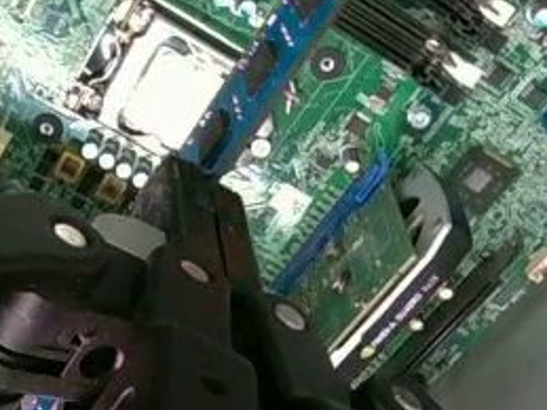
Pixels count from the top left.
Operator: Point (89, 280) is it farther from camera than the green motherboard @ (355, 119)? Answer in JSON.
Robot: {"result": false}
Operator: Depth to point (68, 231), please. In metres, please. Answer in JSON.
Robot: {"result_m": 0.114}
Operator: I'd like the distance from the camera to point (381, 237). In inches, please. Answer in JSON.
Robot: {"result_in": 11.2}
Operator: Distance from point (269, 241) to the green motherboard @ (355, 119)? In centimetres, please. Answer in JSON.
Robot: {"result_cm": 5.9}
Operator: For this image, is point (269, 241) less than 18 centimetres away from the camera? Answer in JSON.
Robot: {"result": false}
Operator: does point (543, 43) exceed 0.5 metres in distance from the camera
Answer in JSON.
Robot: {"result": false}
